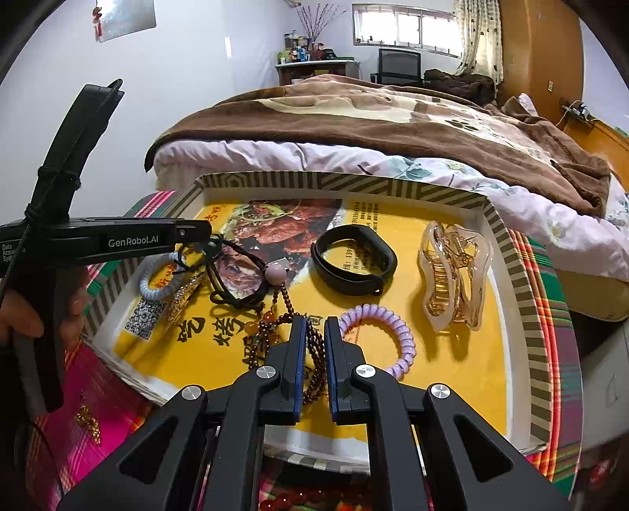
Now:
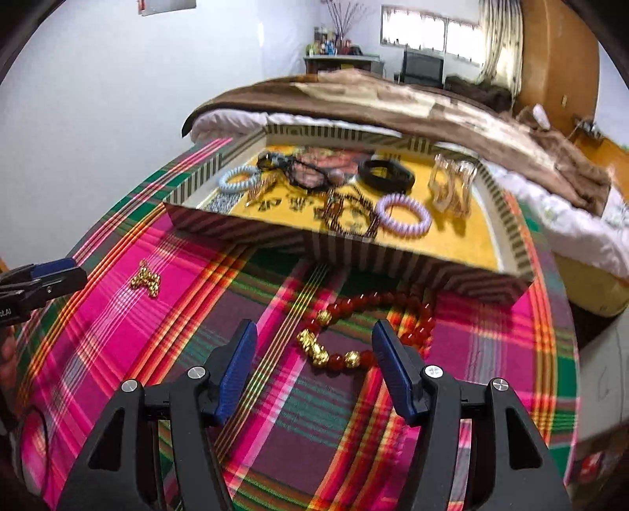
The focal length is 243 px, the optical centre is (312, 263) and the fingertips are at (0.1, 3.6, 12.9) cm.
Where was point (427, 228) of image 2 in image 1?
[409, 367]
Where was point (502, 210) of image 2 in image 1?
[520, 287]
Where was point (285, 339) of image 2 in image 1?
out of view
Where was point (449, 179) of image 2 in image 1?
[450, 268]
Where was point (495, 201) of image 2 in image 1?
[509, 268]
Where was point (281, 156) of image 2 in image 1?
[207, 238]
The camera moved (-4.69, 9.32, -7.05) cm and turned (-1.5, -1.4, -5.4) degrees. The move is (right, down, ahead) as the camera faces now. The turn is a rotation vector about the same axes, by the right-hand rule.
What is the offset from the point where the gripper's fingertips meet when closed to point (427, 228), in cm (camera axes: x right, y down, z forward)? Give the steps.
Match in image 1: (409, 367)
Lens distortion: too large to triangulate
Depth ≈ 19.4 cm
Right of the camera ≈ 10.0 cm
Down from the camera ≈ -3.1 cm
From the fingertips = (right, down, depth) − fingertips = (10.0, -3.1, 19.4) − (0.1, 3.6, 12.9) = (9.9, -6.7, 6.5) cm
Is that point where the fingertips would close? no
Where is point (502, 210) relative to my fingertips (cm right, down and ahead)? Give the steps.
Match in image 1: (520, 287)
Lens distortion: too large to triangulate
Depth ≈ 18.8 cm
Right of the camera ≈ 19.5 cm
Down from the camera ≈ -5.5 cm
From the fingertips = (right, down, depth) − fingertips = (19.5, -5.5, 18.8) − (0.1, 3.6, 12.9) = (19.4, -9.1, 5.9) cm
Is that point where the fingertips would close? no
